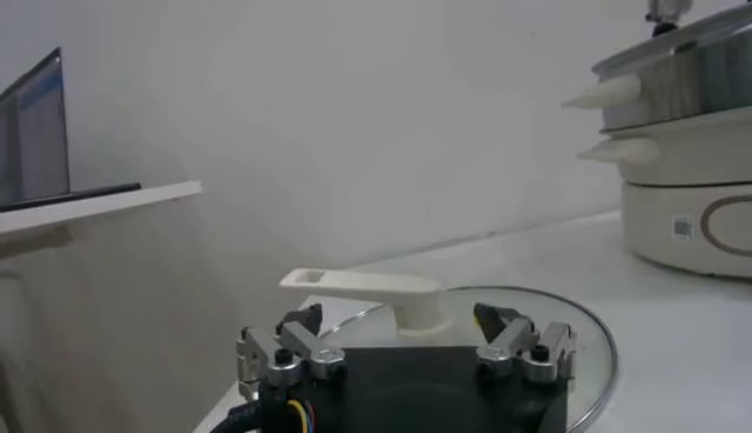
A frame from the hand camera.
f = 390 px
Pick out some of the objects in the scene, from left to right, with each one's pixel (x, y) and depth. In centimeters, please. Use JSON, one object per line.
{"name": "white shelf", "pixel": [22, 231], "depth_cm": 38.5}
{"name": "laptop", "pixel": [34, 164], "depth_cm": 71.4}
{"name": "glass pot lid", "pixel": [596, 368], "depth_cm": 26.7}
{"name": "white electric cooker", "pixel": [676, 105], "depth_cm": 32.1}
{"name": "glass pot lid", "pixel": [717, 27], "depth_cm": 29.2}

